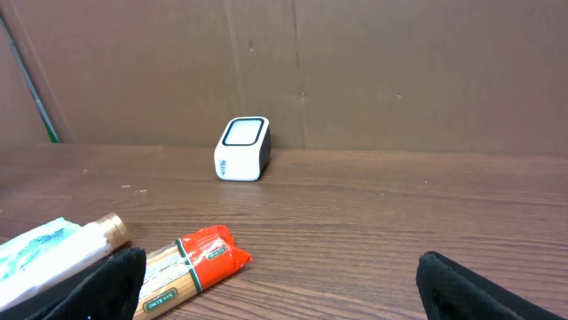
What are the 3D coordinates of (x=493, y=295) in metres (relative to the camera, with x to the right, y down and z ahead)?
(0.047, 0.030, 0.063)

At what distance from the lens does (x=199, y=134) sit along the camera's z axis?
74.9 centimetres

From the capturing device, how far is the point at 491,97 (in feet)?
1.647

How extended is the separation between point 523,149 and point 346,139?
0.319 m

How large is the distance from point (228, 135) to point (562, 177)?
1.840ft

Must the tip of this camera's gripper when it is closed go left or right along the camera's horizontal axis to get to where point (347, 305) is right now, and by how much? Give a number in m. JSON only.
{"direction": "right", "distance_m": 0.067}

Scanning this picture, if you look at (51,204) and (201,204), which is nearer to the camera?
(201,204)

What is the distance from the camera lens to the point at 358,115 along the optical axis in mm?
592

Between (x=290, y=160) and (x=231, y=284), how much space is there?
12.82 inches

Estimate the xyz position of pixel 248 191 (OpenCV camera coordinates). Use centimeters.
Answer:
(-5.9, 5.8, 51.2)

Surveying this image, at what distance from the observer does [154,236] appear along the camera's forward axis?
0.421 meters

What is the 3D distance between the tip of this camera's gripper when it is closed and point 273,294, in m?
0.241

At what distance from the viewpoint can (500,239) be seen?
0.344m

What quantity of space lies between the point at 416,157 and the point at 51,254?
594 millimetres

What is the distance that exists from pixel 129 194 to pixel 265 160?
0.882ft

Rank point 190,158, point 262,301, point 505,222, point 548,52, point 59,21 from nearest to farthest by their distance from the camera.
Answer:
1. point 262,301
2. point 505,222
3. point 548,52
4. point 190,158
5. point 59,21

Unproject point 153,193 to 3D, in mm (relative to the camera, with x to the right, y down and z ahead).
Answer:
(-242, 65, 541)

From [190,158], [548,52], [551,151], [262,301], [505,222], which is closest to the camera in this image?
[262,301]

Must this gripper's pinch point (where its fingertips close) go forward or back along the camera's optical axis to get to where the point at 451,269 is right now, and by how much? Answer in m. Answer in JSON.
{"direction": "back", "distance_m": 0.017}

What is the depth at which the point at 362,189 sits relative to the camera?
1.561ft

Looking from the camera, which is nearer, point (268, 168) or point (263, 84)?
point (268, 168)

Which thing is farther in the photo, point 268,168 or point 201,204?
point 268,168

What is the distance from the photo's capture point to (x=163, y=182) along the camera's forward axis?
0.575m

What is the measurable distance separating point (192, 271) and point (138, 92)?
1.983 feet

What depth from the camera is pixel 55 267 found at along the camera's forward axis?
0.334 meters

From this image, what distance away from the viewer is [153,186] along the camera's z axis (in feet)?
1.862

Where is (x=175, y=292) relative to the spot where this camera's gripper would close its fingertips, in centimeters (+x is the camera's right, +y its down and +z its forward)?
(-11.1, 10.4, 20.4)
